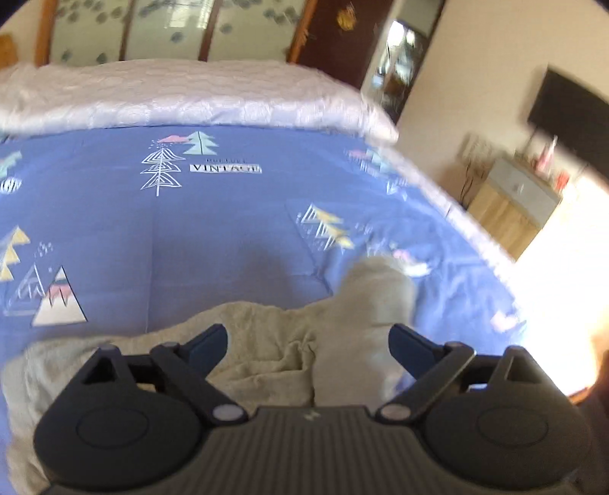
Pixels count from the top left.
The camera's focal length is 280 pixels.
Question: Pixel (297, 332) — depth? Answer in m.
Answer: 0.291 metres.

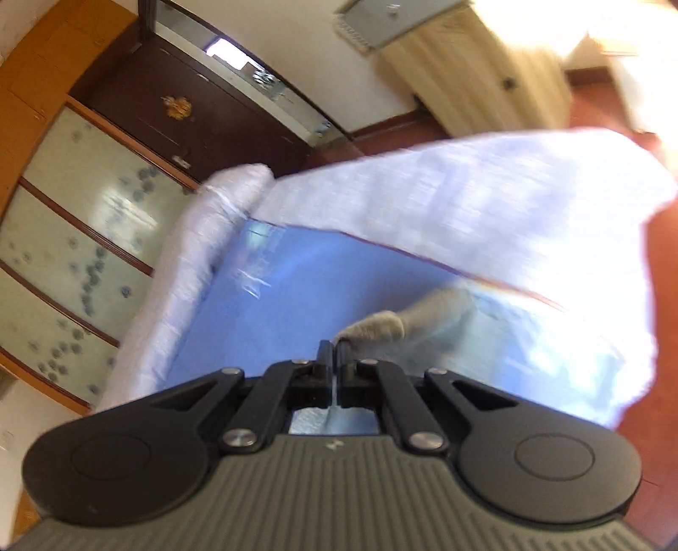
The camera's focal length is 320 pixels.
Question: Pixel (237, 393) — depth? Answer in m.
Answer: 0.082 metres.

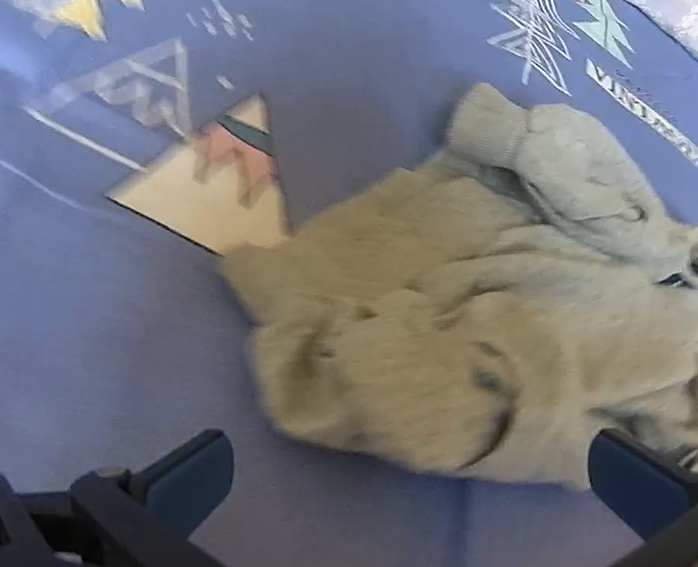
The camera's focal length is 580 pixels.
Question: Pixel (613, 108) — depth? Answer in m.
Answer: 0.479 metres.

